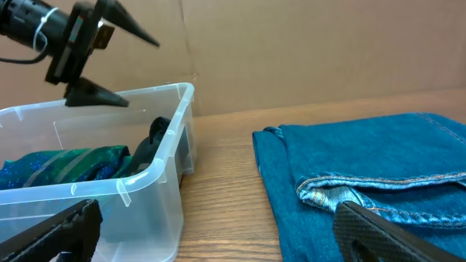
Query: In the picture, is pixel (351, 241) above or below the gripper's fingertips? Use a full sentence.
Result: Pixel (351, 241) appears below the gripper's fingertips in the picture.
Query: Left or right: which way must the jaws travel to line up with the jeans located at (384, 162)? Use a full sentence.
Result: Compared with the jaws, the jeans located at (384, 162) are off to the right.
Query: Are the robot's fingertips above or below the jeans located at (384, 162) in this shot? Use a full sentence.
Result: In the shot, the robot's fingertips are below the jeans located at (384, 162).
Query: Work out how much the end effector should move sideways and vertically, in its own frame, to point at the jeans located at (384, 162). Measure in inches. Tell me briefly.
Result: Move 8.3 inches right and 4.1 inches down.
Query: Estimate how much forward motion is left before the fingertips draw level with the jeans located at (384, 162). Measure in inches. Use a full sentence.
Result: Moving straight along its axis, the tool tip reaches the level of the jeans located at (384, 162) after 7.6 inches.
